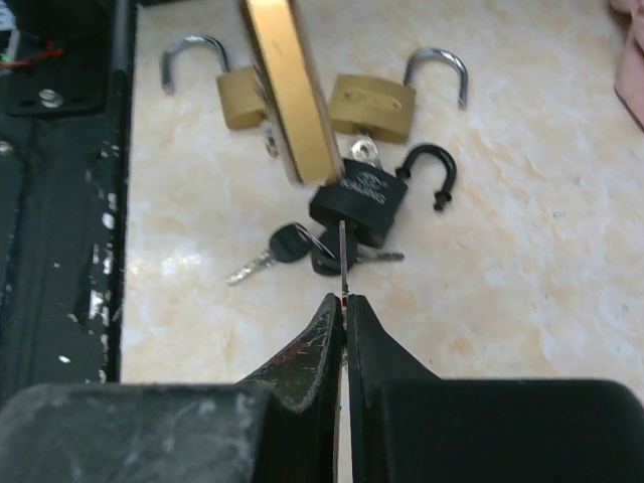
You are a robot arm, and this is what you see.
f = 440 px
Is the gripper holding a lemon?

No, there is no lemon in the gripper.

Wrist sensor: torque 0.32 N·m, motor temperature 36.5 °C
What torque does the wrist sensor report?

0.32 N·m

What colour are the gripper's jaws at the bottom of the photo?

Black

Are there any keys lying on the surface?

Yes, there are keys lying on the surface.

What's the z-distance of the surface at column 306, row 111 from the camera? Measure in m. No need to be exact. Leave out the unit.

0.10

